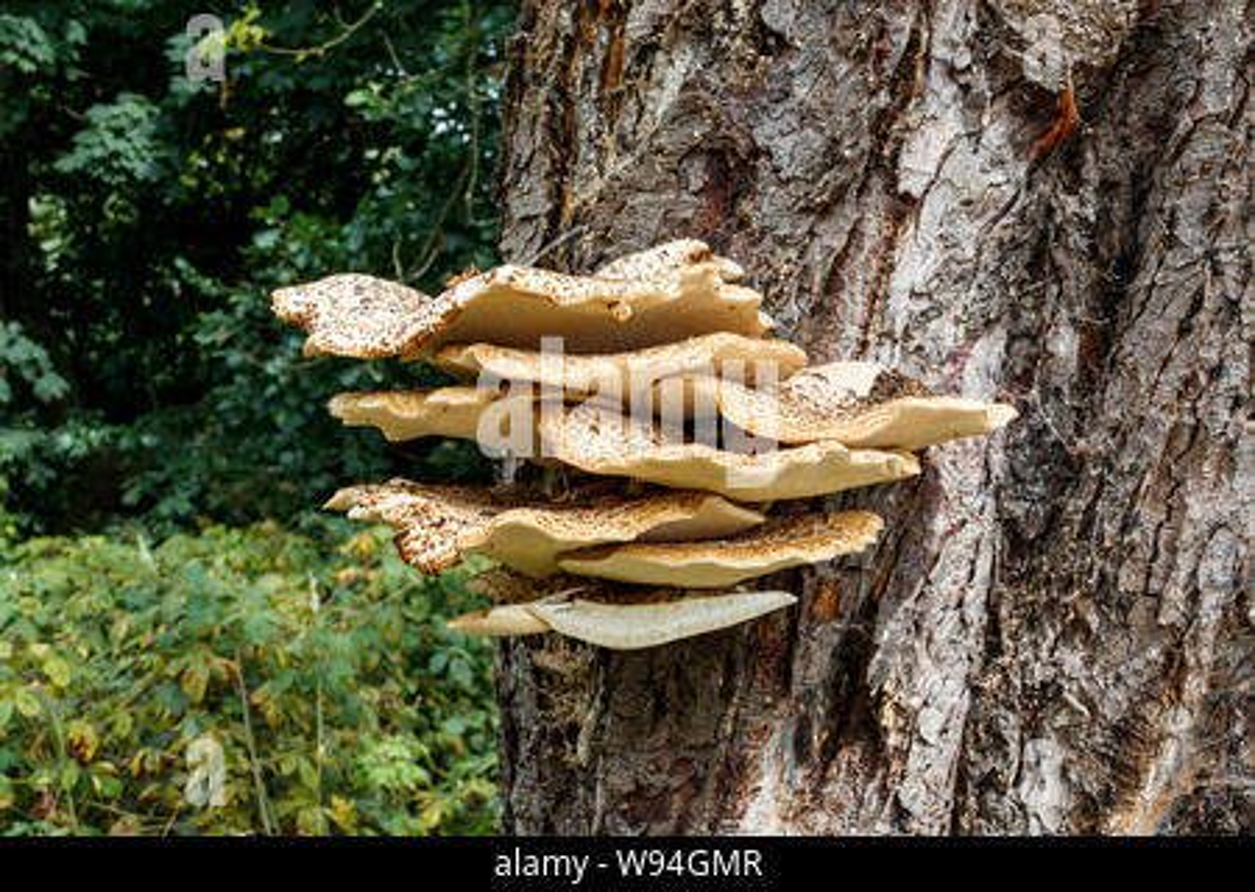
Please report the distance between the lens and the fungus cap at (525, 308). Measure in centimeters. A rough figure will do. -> 92 cm
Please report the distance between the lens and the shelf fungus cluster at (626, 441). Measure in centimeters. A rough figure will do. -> 91 cm
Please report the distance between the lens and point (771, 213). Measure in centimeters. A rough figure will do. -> 106 cm
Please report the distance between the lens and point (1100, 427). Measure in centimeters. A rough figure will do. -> 111 cm
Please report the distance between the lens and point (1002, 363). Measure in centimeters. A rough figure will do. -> 111 cm
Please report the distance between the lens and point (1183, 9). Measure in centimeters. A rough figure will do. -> 109 cm
